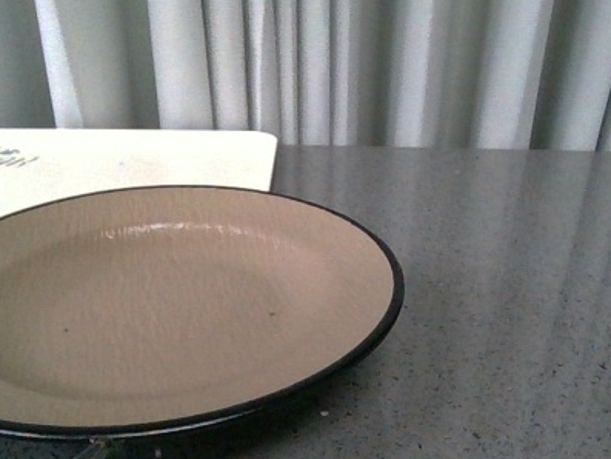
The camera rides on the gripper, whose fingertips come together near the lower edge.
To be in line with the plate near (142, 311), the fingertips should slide 9.3 cm to the left.
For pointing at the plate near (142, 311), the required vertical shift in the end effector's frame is down.
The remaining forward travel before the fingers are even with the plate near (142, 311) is 19.1 cm.
